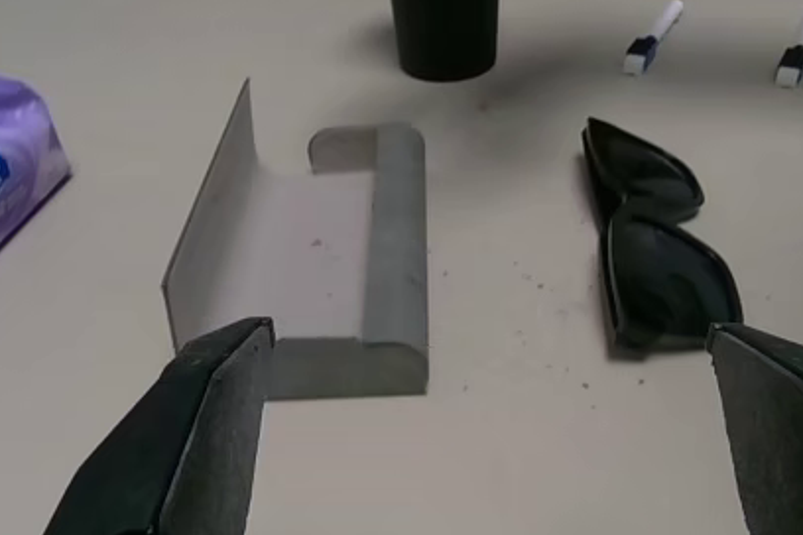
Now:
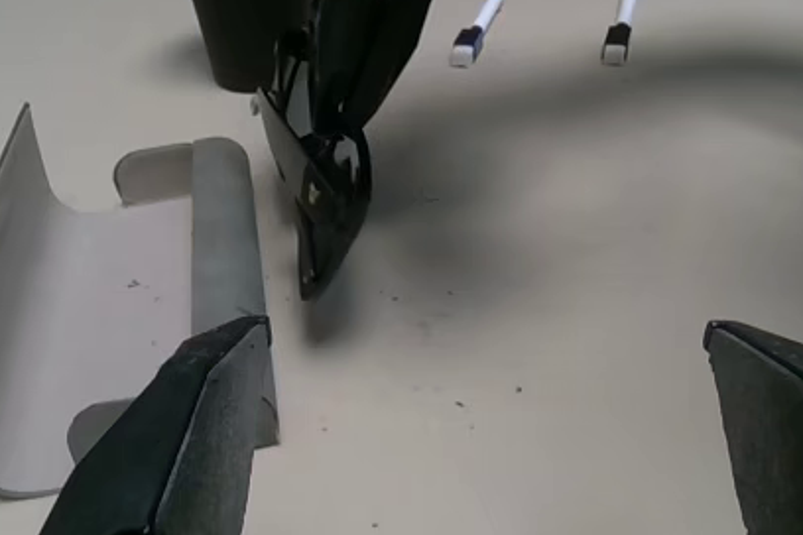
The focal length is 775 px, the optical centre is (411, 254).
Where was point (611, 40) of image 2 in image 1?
[786, 62]
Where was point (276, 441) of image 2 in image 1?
[423, 390]
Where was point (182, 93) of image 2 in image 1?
[370, 75]
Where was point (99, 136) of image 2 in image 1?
[297, 108]
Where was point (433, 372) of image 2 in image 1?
[566, 354]
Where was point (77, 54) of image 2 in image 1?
[282, 30]
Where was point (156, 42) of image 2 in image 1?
[351, 24]
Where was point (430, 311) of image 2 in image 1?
[570, 300]
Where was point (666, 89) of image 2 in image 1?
out of view
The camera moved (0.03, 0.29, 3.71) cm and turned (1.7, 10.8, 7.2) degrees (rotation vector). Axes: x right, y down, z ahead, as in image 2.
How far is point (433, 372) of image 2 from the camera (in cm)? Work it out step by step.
In image 1: (566, 354)
Lens distortion: small
Without the rotation = (566, 354) rotated by (-1.7, -10.8, -7.2) degrees = (431, 364)
Shift in y = 364 − 372 = -8 px, too small to triangulate
Estimated depth ≈ 23.9 cm
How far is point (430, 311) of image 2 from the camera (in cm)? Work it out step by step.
In image 1: (570, 300)
Lens distortion: small
Without the rotation = (570, 300) rotated by (-1.7, -10.8, -7.2) degrees = (428, 311)
Shift in x = 428 − 430 = -2 px, too small to triangulate
Estimated depth ≈ 26.3 cm
